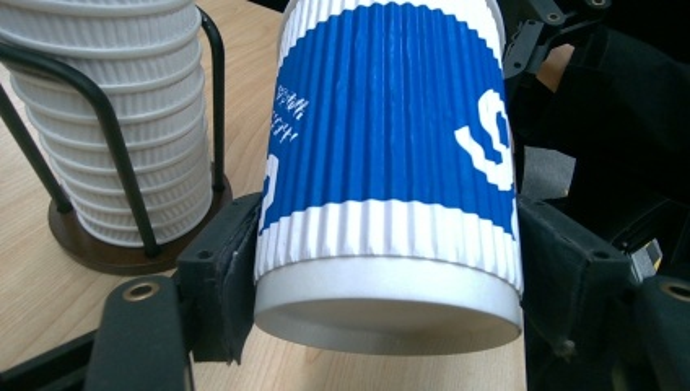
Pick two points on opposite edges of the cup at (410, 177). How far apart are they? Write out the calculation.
Actual size ≈ 5.2 cm
Endpoints: (266, 177), (513, 177)
Size in pixels = 513 - 266 = 247 px
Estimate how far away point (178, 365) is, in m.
0.05
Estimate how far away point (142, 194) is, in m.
0.18
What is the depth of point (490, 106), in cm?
7.4
